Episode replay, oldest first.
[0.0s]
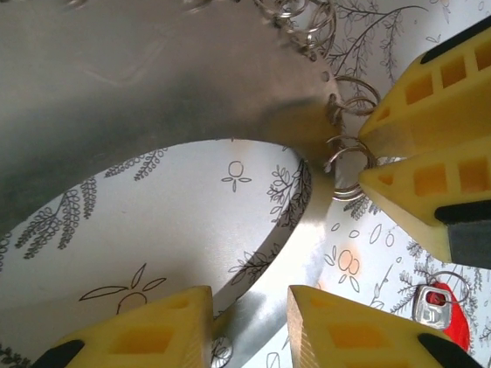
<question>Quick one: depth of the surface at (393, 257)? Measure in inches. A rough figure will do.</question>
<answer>around 6 inches</answer>
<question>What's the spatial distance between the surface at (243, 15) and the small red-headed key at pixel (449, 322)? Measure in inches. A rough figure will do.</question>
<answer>around 7 inches</answer>
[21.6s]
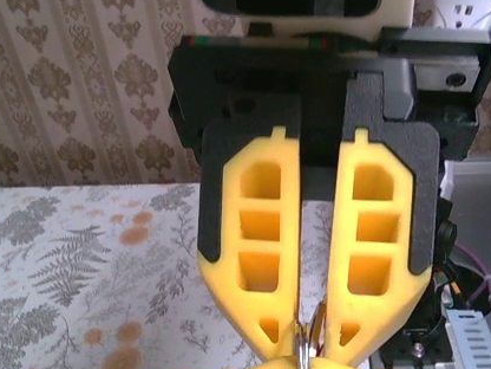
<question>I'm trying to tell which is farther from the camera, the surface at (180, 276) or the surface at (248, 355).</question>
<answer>the surface at (180, 276)</answer>
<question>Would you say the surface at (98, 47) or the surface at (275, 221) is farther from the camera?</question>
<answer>the surface at (98, 47)</answer>
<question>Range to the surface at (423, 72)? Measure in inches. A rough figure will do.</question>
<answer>around 5 inches</answer>
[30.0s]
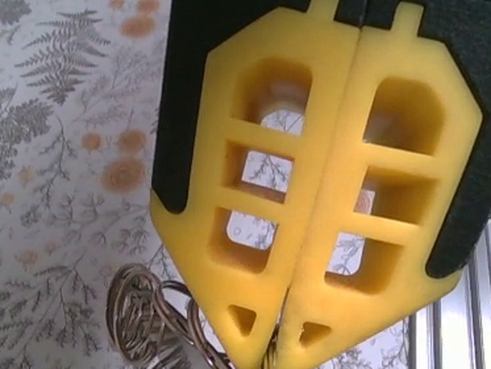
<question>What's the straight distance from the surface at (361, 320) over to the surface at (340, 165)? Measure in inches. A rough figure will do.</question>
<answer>around 1 inch</answer>
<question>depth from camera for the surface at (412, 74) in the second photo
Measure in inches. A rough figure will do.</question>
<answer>around 5 inches</answer>
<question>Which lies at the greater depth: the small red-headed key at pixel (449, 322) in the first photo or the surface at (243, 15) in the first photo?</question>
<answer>the small red-headed key at pixel (449, 322) in the first photo</answer>
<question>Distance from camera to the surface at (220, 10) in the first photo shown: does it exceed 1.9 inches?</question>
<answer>yes</answer>
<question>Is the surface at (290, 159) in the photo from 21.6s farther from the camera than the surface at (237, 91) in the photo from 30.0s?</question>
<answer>yes</answer>
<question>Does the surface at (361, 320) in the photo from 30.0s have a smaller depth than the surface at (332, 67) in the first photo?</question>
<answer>yes</answer>
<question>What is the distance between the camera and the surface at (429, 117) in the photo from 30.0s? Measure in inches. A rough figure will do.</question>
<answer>around 3 inches</answer>
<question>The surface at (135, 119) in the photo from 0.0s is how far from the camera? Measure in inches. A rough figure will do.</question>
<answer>around 4 inches</answer>
